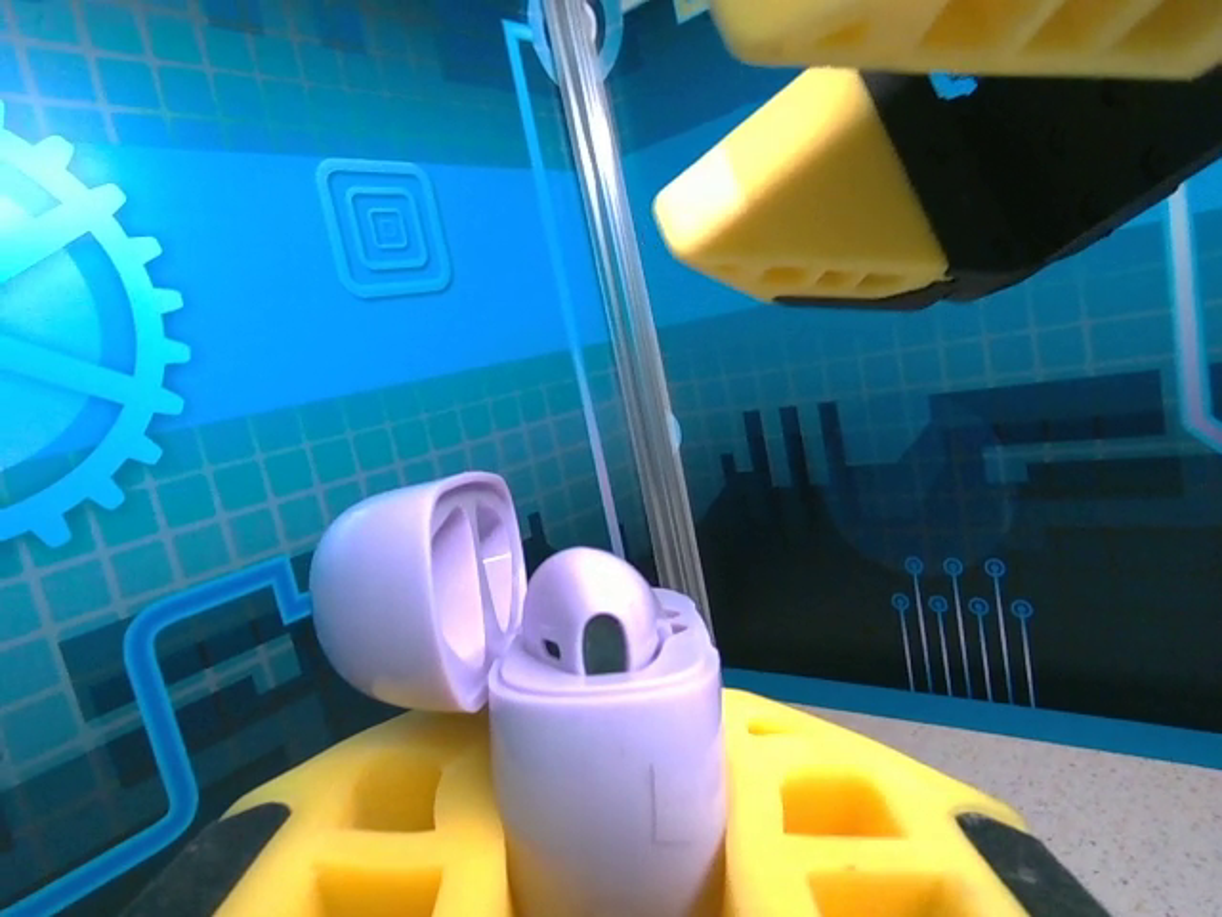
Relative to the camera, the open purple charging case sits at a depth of 6.0 centimetres.
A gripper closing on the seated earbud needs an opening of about 1.2 centimetres.
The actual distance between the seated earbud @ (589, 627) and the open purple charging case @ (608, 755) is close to 1.0 centimetres.
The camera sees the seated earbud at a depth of 6.4 centimetres.
